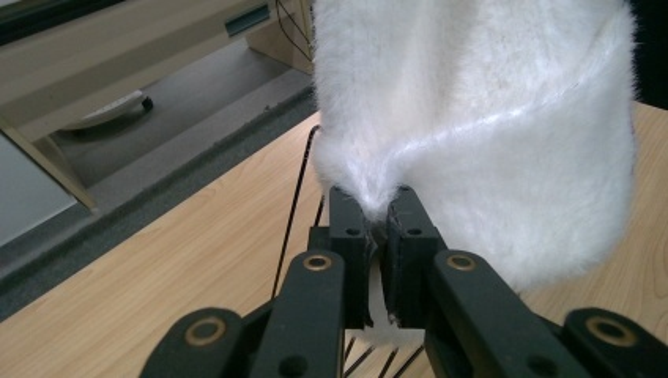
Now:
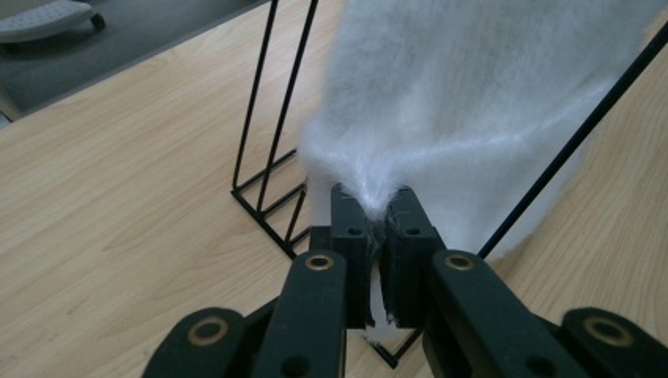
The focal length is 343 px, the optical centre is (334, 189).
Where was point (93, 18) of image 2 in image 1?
[144, 101]
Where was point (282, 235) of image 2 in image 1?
hidden
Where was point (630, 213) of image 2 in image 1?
hidden
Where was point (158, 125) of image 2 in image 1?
[212, 250]
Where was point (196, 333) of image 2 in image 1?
on the gripper
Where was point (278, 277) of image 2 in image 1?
out of view
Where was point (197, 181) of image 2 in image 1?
[244, 300]
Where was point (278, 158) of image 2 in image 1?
hidden
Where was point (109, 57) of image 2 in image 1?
[156, 134]
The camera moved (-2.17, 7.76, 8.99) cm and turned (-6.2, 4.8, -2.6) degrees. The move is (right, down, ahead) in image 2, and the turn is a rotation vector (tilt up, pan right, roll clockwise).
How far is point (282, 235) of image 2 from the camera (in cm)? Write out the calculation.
In image 1: hidden, so can't triangulate
Estimated depth ≈ 23.6 cm
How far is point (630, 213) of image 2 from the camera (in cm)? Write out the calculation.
In image 1: hidden, so can't triangulate
Estimated depth ≈ 24.0 cm
